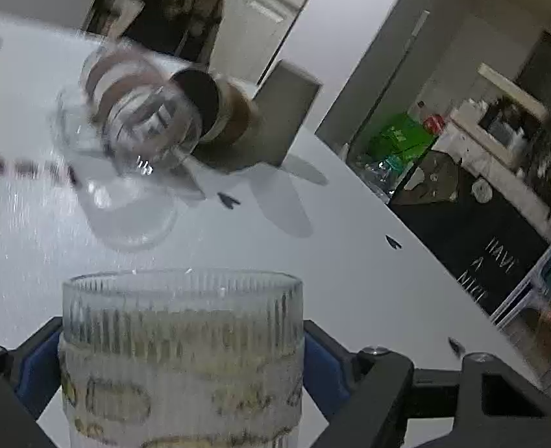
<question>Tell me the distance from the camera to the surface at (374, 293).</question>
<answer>Estimated at 46.4cm.</answer>
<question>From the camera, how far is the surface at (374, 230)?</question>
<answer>Roughly 60.0cm from the viewpoint.</answer>
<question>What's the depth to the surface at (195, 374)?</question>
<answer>It's roughly 9.8cm from the lens.</answer>
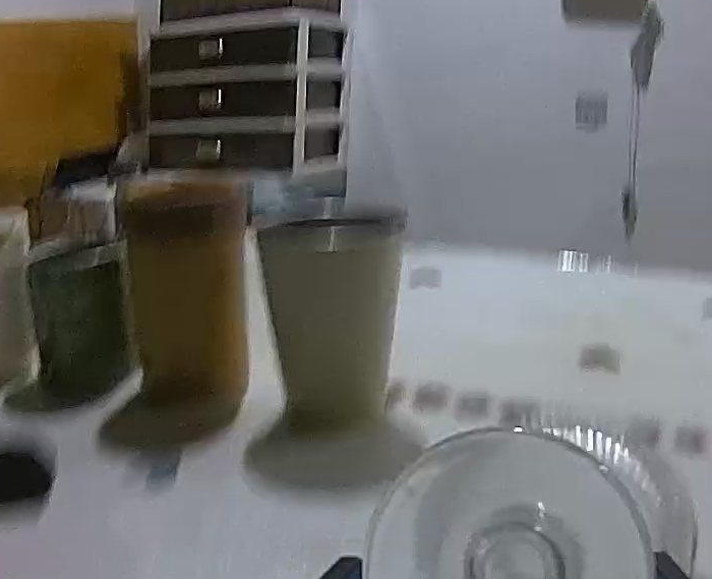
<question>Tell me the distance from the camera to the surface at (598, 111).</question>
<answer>Estimated at 122.6cm.</answer>
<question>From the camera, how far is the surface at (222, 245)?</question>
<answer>Roughly 41.2cm from the viewpoint.</answer>
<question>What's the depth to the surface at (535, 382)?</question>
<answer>It's roughly 44.0cm from the lens.</answer>
